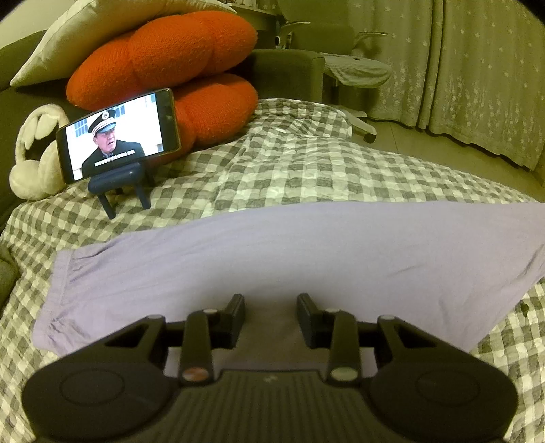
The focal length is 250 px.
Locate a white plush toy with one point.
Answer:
[34,157]

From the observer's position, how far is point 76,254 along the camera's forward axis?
0.688 feet

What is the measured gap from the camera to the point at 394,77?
1.315m

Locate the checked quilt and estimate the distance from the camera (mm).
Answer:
(273, 170), 287 mm

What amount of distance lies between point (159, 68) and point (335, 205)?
299 mm

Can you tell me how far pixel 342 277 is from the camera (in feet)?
0.606

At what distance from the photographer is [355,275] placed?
0.610 ft

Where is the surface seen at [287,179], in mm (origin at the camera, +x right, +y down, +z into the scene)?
(20, -67, 275)

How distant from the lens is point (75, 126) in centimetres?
22.1

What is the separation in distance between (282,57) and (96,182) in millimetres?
460

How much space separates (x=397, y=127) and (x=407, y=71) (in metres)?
0.431

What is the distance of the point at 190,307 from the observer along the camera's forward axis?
0.173 m

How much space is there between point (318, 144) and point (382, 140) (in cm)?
123.6

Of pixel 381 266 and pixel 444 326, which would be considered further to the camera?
pixel 381 266

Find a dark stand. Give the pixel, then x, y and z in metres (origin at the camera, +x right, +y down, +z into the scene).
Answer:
(119, 187), at (-0.172, -0.061, 0.251)

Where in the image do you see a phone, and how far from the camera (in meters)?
(119,135), 0.240 meters

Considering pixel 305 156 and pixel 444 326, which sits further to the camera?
pixel 305 156

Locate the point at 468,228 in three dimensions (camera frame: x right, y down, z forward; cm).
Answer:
(22.1, -1.4, 22.0)

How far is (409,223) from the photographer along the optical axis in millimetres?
225

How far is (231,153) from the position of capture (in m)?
0.354
